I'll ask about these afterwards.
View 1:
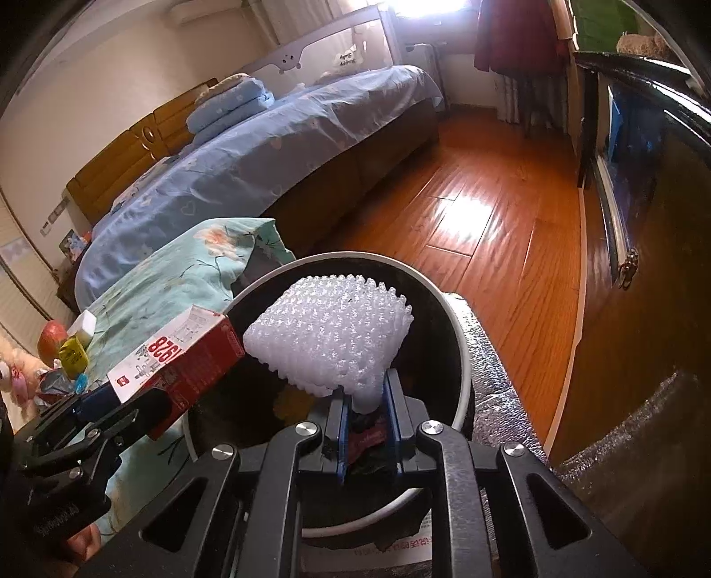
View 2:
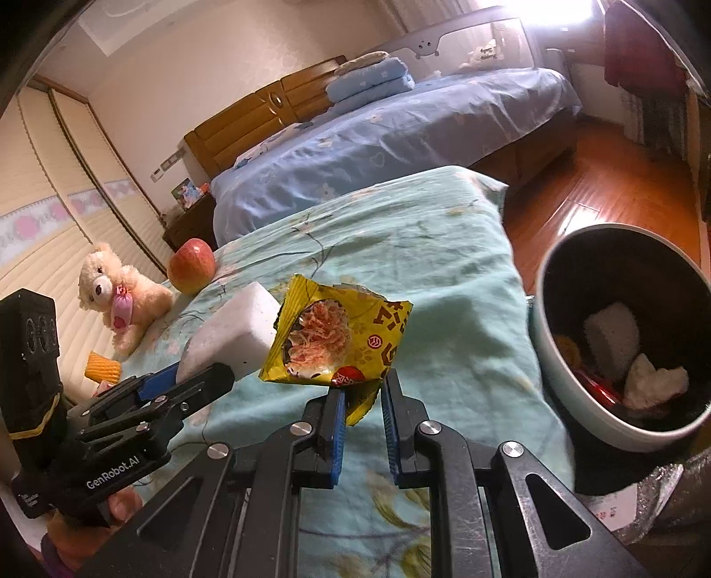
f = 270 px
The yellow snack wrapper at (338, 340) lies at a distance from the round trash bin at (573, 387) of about 13.6 cm.
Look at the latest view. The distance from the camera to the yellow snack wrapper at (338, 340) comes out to 10.2 cm.
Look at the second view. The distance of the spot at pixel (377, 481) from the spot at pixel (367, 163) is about 59.0 cm.
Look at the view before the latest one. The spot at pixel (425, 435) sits 7.3 cm from the camera.
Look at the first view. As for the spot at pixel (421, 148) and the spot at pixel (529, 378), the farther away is the spot at pixel (421, 148).
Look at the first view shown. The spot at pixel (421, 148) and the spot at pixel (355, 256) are 145.4 cm apart.
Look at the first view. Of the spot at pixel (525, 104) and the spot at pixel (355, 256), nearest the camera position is the spot at pixel (355, 256).
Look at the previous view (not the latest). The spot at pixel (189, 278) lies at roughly 24.6 cm from the camera.
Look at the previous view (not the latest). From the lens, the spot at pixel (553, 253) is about 70.3 cm away.
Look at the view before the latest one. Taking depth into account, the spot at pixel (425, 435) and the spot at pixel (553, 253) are 89.1 cm apart.
